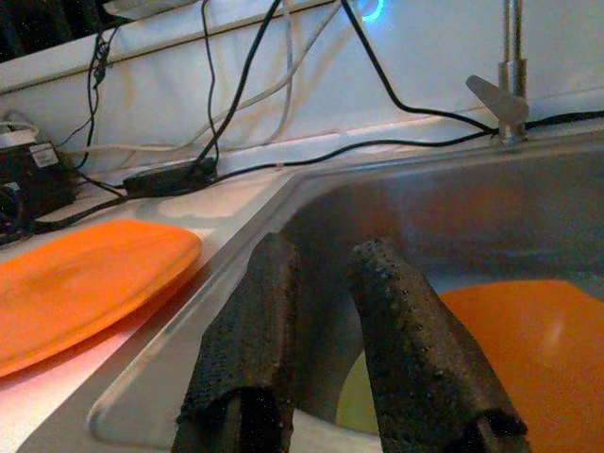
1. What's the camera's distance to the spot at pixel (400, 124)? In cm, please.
Roughly 50.2 centimetres.
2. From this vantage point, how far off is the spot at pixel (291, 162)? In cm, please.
I'd say 54.5 centimetres.
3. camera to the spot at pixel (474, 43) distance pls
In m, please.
I'd estimate 0.445 metres.
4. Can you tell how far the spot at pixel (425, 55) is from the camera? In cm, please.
Looks like 46.4 centimetres.
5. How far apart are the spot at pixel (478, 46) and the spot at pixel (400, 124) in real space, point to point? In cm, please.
It comes to 12.5 centimetres.
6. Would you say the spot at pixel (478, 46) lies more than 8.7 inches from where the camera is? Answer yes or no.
Yes.
